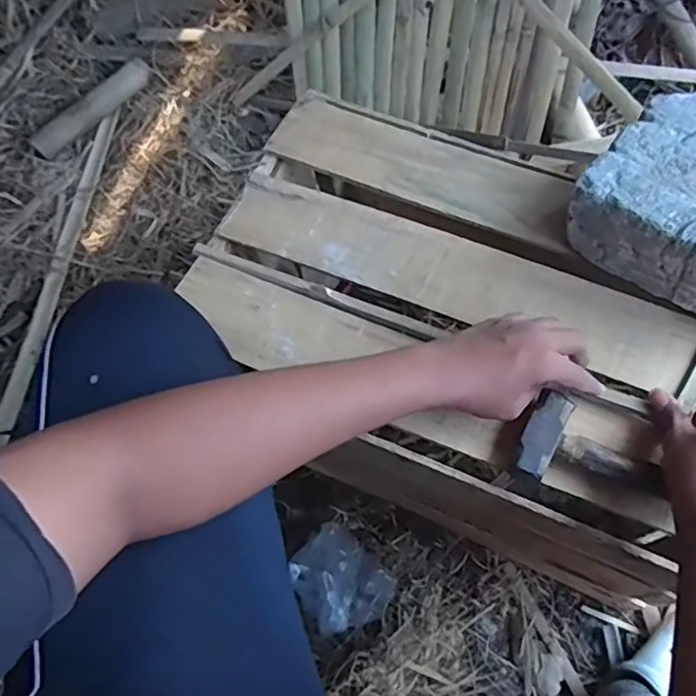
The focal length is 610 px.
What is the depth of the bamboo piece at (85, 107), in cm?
106.3
